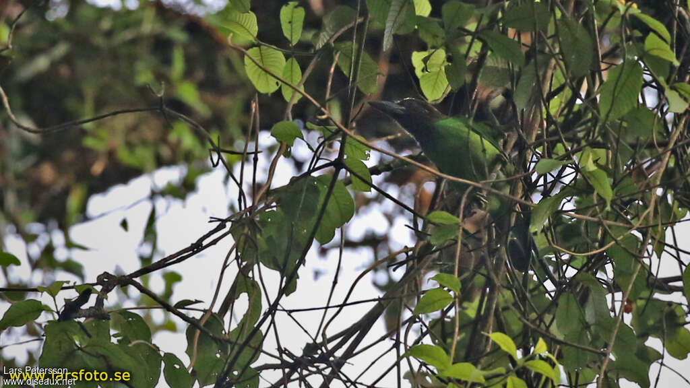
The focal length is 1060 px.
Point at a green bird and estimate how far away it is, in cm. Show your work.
Location: (465, 163)
Opposite edges: (409, 98), (535, 248)
Apparent size = √((535 - 409)² + (248 - 98)²) = 196 px
Real size ≈ 25.6 cm
Depth = focal length × real size / apparent size = 1060 × 25.6 / 196 = 138.4 cm
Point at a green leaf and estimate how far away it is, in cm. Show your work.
Location: (207, 351)
Opposite edges: (205, 385), (211, 314)
Apparent size = √((211 - 205)² + (385 - 314)²) = 71 px
Real size ≈ 7.9 cm
Depth = focal length × real size / apparent size = 1060 × 7.9 / 71 = 117.9 cm
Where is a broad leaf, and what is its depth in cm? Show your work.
Location: (620, 90)
Opposite edges: (607, 118), (635, 61)
Apparent size = √((635 - 607)² + (118 - 61)²) = 64 px
Real size ≈ 6.4 cm
Depth = focal length × real size / apparent size = 1060 × 6.4 / 64 = 106.0 cm
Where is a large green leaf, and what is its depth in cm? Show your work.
Location: (333, 209)
Opposite edges: (329, 241), (337, 182)
Apparent size = √((337 - 329)² + (241 - 182)²) = 60 px
Real size ≈ 6.5 cm
Depth = focal length × real size / apparent size = 1060 × 6.5 / 60 = 114.8 cm
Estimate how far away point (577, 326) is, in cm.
113.7
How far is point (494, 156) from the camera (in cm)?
132.1
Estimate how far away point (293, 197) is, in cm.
114.9
